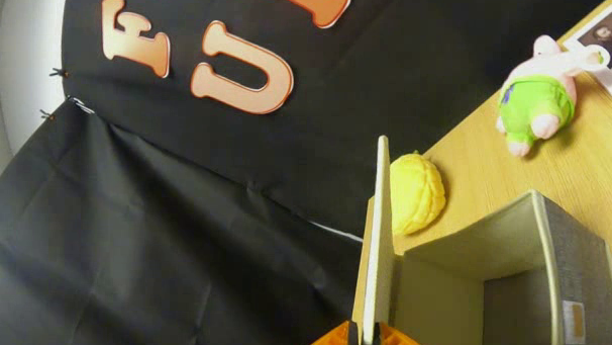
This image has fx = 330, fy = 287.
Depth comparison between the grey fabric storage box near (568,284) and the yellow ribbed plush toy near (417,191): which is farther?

yellow ribbed plush toy

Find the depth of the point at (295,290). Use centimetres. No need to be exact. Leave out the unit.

105

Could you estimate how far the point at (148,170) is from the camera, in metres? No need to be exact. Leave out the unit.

1.14

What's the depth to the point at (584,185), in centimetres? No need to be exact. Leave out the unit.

31

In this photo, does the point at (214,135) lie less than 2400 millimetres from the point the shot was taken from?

Yes.

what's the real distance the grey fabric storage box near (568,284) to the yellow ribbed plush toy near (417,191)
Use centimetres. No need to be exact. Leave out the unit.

42

